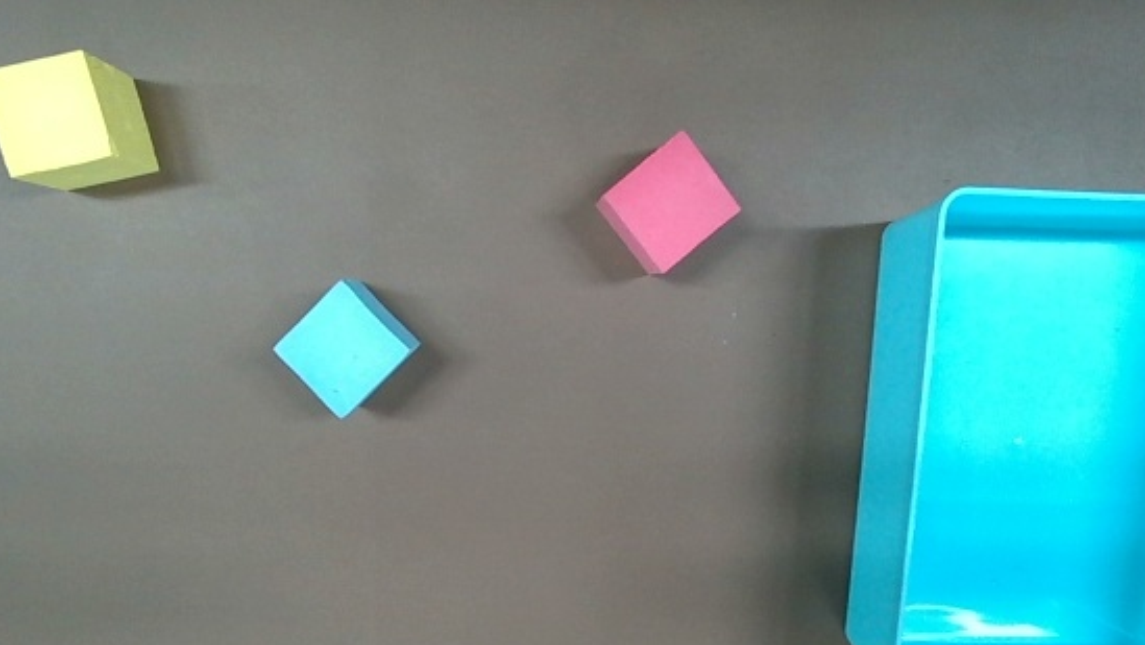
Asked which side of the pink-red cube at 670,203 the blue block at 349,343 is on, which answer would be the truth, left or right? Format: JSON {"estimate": "left"}
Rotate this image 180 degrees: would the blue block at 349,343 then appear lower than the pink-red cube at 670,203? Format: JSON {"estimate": "no"}
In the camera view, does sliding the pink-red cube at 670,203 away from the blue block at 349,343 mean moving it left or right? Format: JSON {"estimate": "right"}
